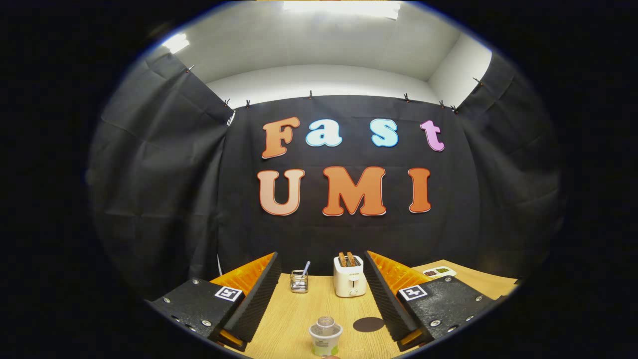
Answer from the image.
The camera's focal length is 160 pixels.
The estimated depth of point (275, 111) from the camera is 1.078 m.
The estimated depth of point (362, 208) from the camera is 0.802 m.
The camera sees point (283, 294) at a depth of 0.482 m.
Relative to the camera, point (349, 256) sits at a depth of 0.626 m.
The depth of point (360, 279) is 0.469 m.
By my estimate, point (415, 254) is 0.730 m from the camera.
The distance from the camera to point (360, 76) is 1.339 m.
